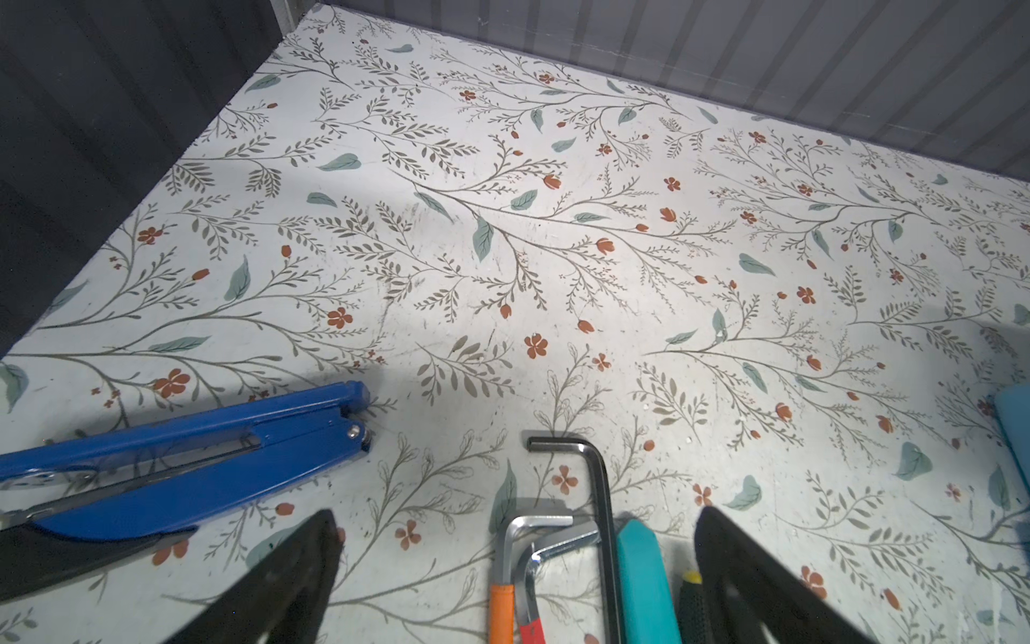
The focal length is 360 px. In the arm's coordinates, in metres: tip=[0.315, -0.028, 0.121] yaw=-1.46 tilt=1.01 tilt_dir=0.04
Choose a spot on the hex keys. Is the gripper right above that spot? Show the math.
Hex keys: pixel (538, 524)
Spot straight below the gripper: (486, 543)
Offset right in the picture ≈ 0.026 m
Offset up in the picture ≈ 0.008 m
Picture right, in the arm's axes = (cos(yaw), sin(yaw)) = (cos(-1.46), sin(-1.46)) = (0.111, -0.994)
Picture up, in the arm's axes = (-sin(yaw), cos(yaw)) = (0.994, 0.111)
Move = offset right × picture right + offset up × picture up = 0.026 × (0.111, -0.994) + 0.008 × (0.994, 0.111) = (0.011, -0.025) m
Target = tip + move = (0.315, -0.028) + (0.011, -0.025) = (0.326, -0.053) m
Length of the move = √(0.011² + (-0.025)²) = 0.027 m
Lined up (within 0.02 m)? 0.027 ≥ 0.02, so no
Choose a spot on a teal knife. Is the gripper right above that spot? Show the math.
Teal knife: pixel (647, 591)
Spot straight below the gripper: (486, 543)
Offset right in the picture ≈ 0.080 m
Offset up in the picture ≈ -0.020 m
Picture right, in the arm's axes = (cos(yaw), sin(yaw)) = (cos(-1.46), sin(-1.46)) = (0.111, -0.994)
Picture up, in the arm's axes = (-sin(yaw), cos(yaw)) = (0.994, 0.111)
Move = offset right × picture right + offset up × picture up = 0.080 × (0.111, -0.994) + (-0.020) × (0.994, 0.111) = (-0.011, -0.082) m
Target = tip + move = (0.315, -0.028) + (-0.011, -0.082) = (0.304, -0.110) m
Length of the move = √((-0.011)² + (-0.082)²) = 0.083 m
Lined up (within 0.02 m)? 0.083 ≥ 0.02, so no
